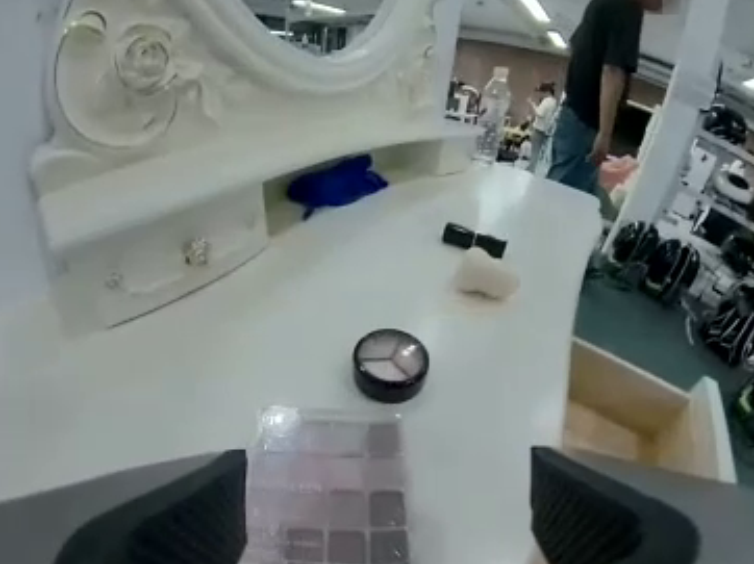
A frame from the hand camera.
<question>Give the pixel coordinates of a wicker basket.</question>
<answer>I can't see the wicker basket here.</answer>
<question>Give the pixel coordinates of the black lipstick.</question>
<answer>[473, 238]</answer>
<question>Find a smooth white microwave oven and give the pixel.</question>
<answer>I don't see any smooth white microwave oven in this image.</answer>
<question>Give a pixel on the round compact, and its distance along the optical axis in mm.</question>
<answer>[388, 365], 192 mm</answer>
